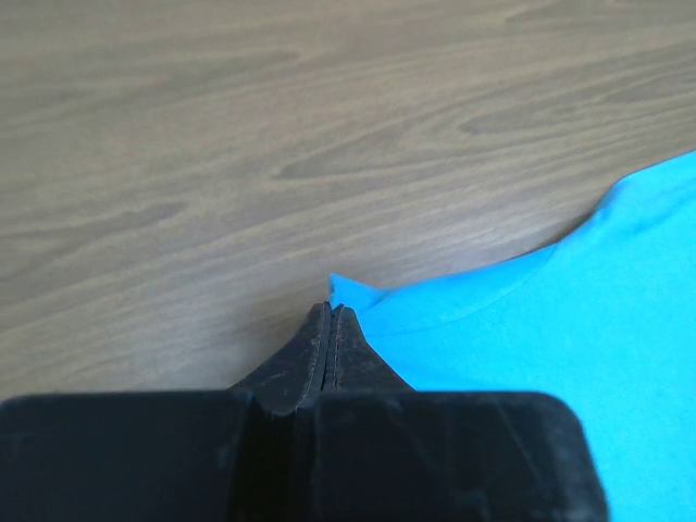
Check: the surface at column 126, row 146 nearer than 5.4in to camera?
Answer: no
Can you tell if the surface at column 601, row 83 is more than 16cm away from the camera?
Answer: yes
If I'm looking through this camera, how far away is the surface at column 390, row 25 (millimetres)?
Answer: It's 272mm away.
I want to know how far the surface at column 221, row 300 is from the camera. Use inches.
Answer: 8.9in or so.
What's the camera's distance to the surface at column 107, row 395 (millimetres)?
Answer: Close to 35mm.
